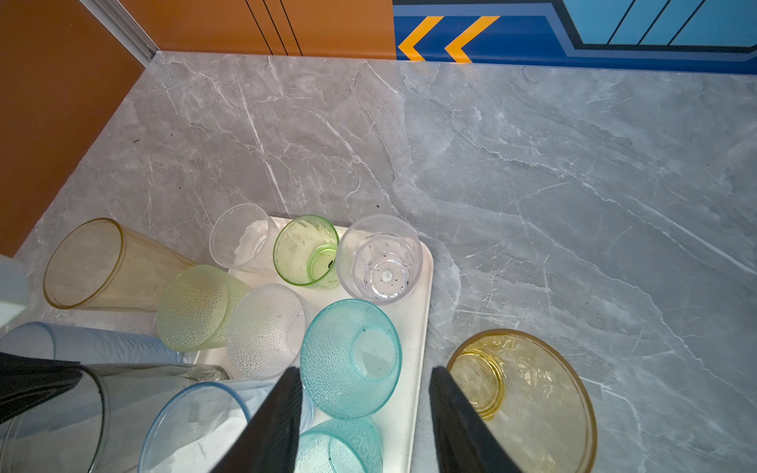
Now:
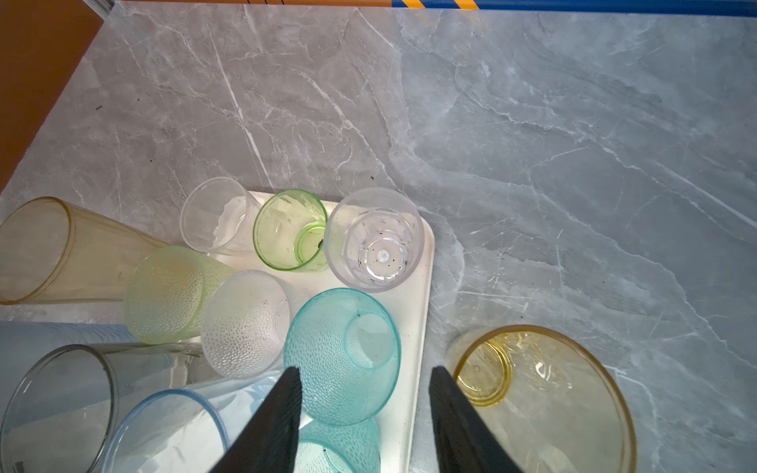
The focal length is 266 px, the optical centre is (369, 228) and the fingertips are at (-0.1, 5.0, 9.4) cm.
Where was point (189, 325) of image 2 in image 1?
[213, 336]
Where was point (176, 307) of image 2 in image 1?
[198, 321]
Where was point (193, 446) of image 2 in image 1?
[213, 445]
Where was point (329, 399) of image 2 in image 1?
[338, 401]
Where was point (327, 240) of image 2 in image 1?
[339, 260]
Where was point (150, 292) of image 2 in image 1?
[181, 303]
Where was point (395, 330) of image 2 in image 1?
[398, 344]
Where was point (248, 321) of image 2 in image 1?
[264, 332]
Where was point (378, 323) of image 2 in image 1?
[382, 337]
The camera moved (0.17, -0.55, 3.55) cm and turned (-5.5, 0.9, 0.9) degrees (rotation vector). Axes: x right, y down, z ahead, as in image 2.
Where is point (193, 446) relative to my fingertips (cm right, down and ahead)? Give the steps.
Match in image 1: (213, 445)
Lens distortion: small
Corrected for the turn = (213, 445) rotated by (5.5, -0.9, -0.9) degrees = (221, 409)
Parallax in y = 409 - 446 = -37 px
Pixels from centre = 409 - 228 = 181 px
Depth = (focal length * move down - pixels from centre * move ahead) / parallax = (266 * (-0.55) - 181 * 3.55) / (-37) = (-146.3 - 642.55) / (-37) = -788.85 / (-37) = 21.3 cm
Right of the camera ≈ -14.1 cm
Down from the camera ≈ 16.4 cm
From the fingertips = (right, down, depth) - fingertips = (-14.1, 16.4, 21.3) - (-0.1, 5.0, 9.4) = (-14.0, 11.4, 11.9) cm
Would the fingertips close on that exact spot? no
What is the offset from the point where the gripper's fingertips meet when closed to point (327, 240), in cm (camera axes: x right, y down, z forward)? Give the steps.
Match in image 1: (339, 260)
Lens distortion: small
Corrected for the turn = (339, 260) rotated by (5.5, -0.9, -0.9) degrees = (335, 235)
Parallax in x = 335 - 327 = 8 px, too small to triangulate
Depth by eye ≈ 22.7 cm
Right of the camera = (x - centre x) * depth / focal length = (327 - 369) * 22.7 / 266 = -3.6 cm
Down from the camera = (y - centre y) * depth / focal length = (240 - 228) * 22.7 / 266 = 1.0 cm
From the fingertips = (right, down, depth) - fingertips = (-3.6, 1.0, 22.7) - (-0.1, 5.0, 9.4) = (-3.5, -4.0, 13.3) cm
Would the fingertips close on that exact spot? no
